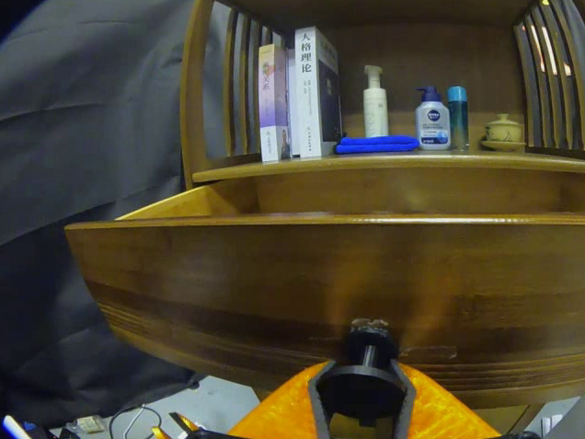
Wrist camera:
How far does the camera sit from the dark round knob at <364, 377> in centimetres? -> 9.8 centimetres
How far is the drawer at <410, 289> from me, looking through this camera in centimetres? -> 11.9 centimetres
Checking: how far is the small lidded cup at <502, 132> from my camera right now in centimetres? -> 42.2 centimetres
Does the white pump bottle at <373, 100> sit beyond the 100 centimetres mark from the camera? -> No
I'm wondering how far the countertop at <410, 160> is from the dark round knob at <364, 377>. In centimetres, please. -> 24.6 centimetres
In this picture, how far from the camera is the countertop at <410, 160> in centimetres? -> 28.0 centimetres
